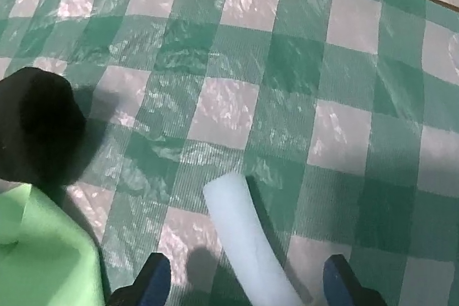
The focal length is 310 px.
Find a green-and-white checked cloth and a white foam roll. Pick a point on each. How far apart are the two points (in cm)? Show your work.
Green-and-white checked cloth: at (398, 134), depth ≈ 14.4 cm
White foam roll: at (259, 273), depth ≈ 13.5 cm
Difference across the image ≈ 9.8 cm
Depth difference = 14.4 − 13.5 = 0.9 cm
Straight-line distance = √(difference across the image² + depth difference²) = √(9.8² + 0.9²) = 9.8 cm
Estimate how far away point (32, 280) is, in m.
0.12
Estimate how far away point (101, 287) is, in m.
0.13
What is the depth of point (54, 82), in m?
0.12
